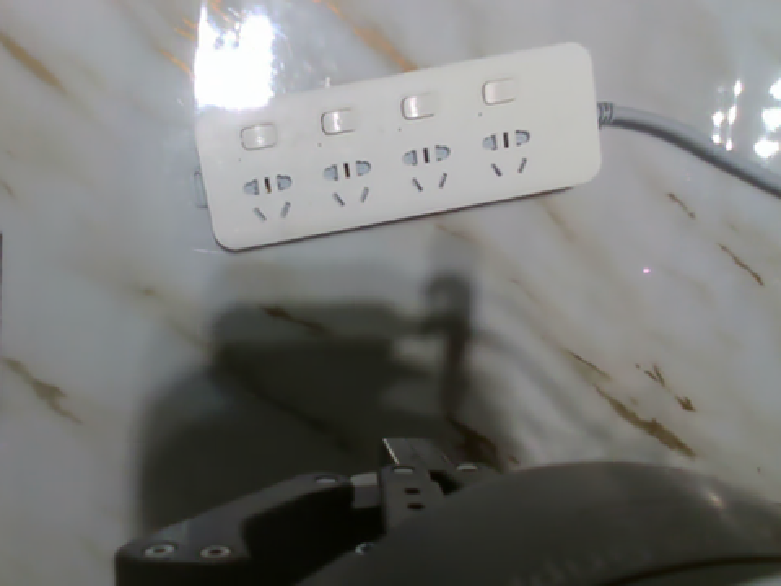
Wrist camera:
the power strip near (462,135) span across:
0.072 metres
